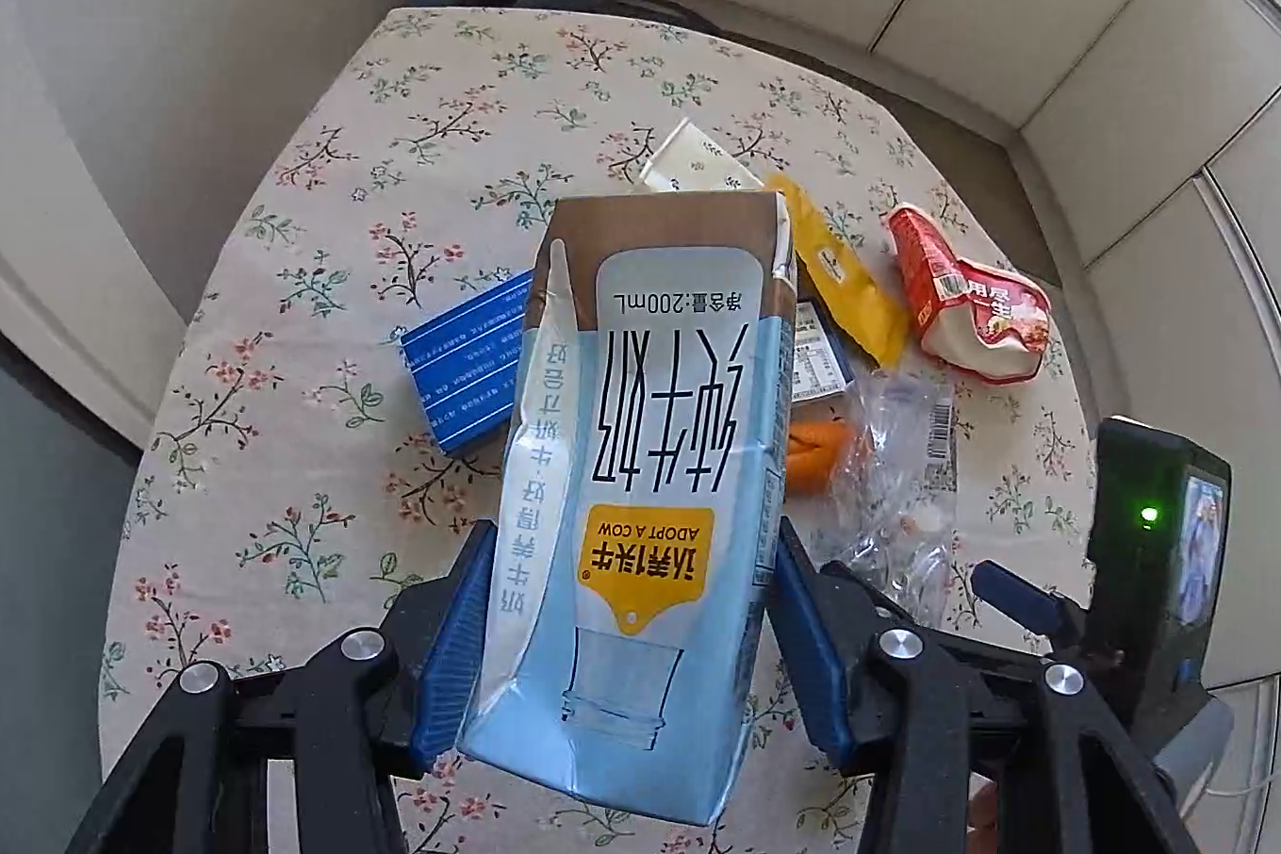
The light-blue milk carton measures 5.3 centimeters across.
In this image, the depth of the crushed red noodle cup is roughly 30.1 centimeters.
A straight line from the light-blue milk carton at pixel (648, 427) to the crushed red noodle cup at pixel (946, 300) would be 27.2 centimeters long.
